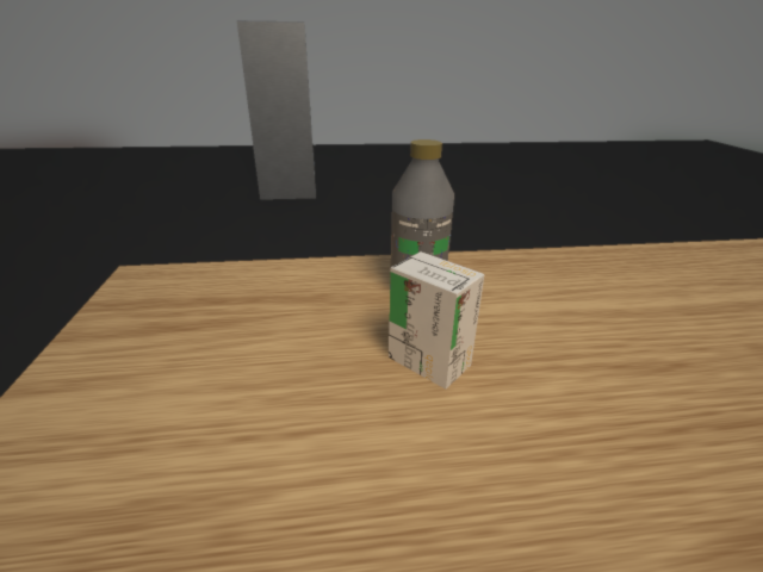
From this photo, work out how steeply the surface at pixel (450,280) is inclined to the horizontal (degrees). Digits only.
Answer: 0
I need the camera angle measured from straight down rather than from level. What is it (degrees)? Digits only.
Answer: 60
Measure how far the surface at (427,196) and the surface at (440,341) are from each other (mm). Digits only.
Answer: 150
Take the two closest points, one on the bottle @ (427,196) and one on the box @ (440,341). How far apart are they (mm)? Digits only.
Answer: 63
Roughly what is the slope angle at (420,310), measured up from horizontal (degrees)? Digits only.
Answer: 90
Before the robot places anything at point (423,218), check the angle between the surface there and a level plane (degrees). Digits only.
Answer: 90
